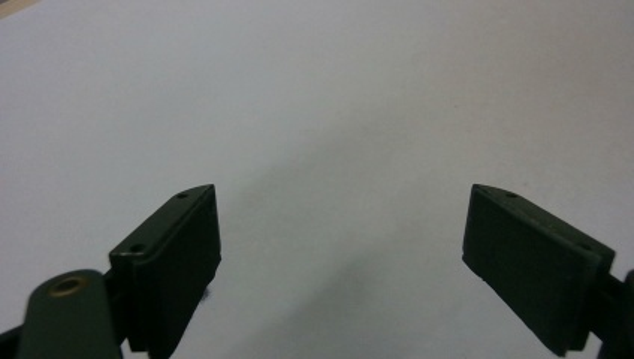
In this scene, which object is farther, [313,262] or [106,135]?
[106,135]

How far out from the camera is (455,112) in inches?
7.24

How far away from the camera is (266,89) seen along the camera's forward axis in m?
0.216

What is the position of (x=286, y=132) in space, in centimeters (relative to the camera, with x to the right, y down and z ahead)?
(-1.9, -2.8, 19.5)

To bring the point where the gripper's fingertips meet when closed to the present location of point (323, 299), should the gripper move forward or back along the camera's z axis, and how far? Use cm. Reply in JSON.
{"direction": "forward", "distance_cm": 3.2}

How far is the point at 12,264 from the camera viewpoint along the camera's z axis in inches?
7.03

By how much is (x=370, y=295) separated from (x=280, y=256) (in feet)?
0.151

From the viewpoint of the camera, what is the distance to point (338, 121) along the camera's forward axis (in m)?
0.193

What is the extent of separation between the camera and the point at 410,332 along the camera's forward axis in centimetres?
13.3

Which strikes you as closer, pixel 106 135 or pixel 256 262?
pixel 256 262

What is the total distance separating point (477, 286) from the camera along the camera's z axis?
13.8cm

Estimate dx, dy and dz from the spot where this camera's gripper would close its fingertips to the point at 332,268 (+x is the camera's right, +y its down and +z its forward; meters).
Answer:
(-0.002, 0.034, 0.038)

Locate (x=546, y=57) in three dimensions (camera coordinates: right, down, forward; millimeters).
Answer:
(138, -74, 194)

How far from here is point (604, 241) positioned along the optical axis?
0.139 m

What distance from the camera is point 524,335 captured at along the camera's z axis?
0.127m

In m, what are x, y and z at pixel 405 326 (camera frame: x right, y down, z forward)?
(0.037, 0.061, 0.135)

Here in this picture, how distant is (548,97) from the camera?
180 mm

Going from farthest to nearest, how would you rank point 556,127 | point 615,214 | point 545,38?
point 545,38 → point 556,127 → point 615,214

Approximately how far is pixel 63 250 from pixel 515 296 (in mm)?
214

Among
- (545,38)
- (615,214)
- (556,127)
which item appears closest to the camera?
(615,214)

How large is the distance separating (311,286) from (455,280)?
63 millimetres

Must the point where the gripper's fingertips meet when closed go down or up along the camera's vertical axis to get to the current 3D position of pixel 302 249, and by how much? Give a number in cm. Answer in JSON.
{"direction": "down", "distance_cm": 2.6}

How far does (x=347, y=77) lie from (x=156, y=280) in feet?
0.583

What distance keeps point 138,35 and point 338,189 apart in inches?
8.96

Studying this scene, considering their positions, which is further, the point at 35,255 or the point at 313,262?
the point at 35,255

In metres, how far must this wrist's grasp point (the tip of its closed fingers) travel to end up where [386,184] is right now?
0.061
